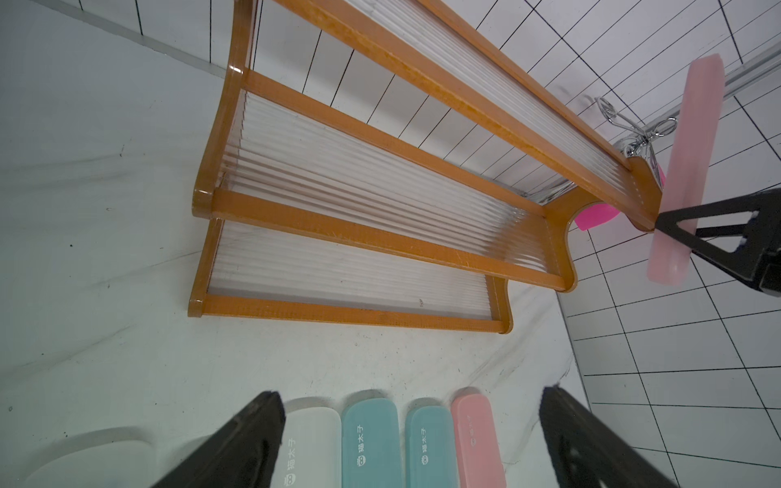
Tell me the distance from the camera to the teal case at [370, 419].
~346 millimetres
Must the end effector translate rightward to align with the teal case at [370, 419]?
no
I'd like to know the vertical offset, gripper frame, from my fingers' line to the teal case at [370, 419].
down: 253 millimetres
